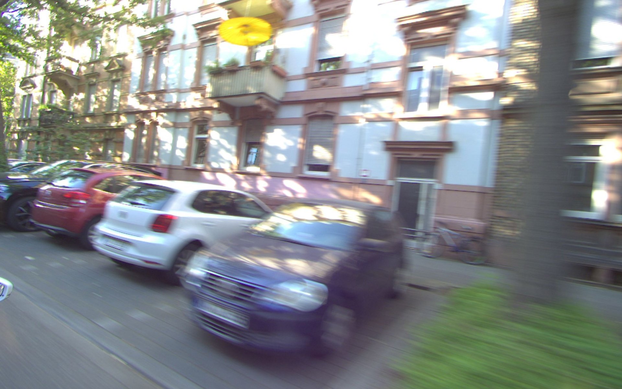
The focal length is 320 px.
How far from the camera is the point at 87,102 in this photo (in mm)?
20927

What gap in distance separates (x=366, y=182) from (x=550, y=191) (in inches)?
318

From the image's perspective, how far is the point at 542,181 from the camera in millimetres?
2462

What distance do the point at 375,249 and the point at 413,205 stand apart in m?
6.89

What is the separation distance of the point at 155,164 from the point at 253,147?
17.2 feet

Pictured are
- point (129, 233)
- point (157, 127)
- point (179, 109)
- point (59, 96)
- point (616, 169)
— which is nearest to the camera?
point (129, 233)

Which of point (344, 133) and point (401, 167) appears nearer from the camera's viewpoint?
point (401, 167)

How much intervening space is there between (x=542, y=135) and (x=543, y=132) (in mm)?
28

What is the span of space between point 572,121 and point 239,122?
41.6 feet

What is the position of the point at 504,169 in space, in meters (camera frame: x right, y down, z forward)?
(5.14, -0.87, 8.57)

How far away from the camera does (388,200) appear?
33.2 ft

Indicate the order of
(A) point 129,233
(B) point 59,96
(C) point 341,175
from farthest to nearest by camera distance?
(B) point 59,96 → (C) point 341,175 → (A) point 129,233

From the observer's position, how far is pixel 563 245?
2376 millimetres

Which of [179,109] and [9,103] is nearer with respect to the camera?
[179,109]

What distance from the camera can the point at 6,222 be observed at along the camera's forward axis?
670cm

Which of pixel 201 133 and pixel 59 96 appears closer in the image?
pixel 201 133

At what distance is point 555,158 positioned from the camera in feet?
7.97

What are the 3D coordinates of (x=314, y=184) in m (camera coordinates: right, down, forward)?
(0.07, -0.65, 11.69)

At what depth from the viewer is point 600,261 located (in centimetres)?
741

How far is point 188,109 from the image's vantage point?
50.3 feet

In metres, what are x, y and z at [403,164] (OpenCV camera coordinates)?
(2.91, -1.18, 10.20)

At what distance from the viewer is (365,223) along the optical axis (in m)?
4.00

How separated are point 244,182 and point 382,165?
19.7 feet
